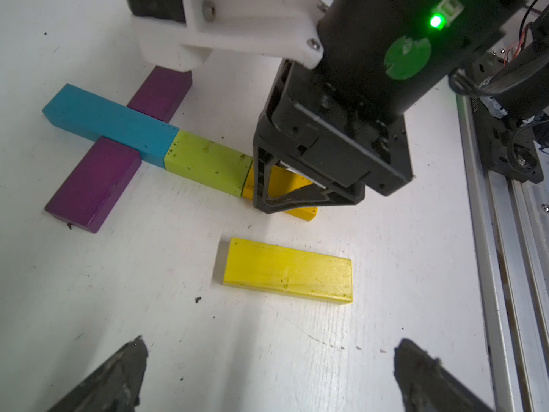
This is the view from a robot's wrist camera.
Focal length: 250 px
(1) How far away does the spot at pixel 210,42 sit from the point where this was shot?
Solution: about 114 mm
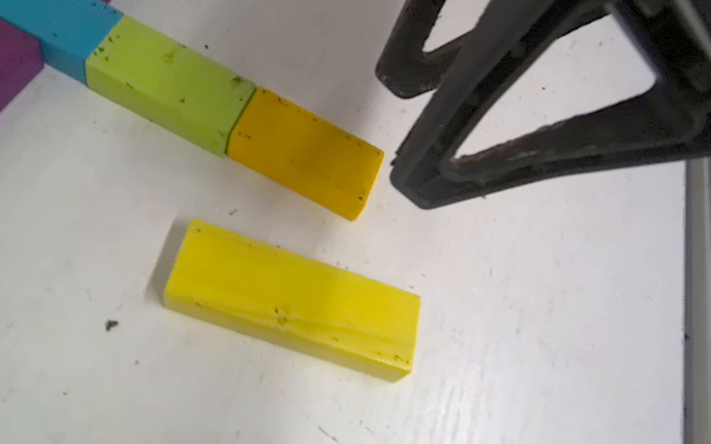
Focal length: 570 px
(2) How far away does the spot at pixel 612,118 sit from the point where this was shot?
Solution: about 139 mm
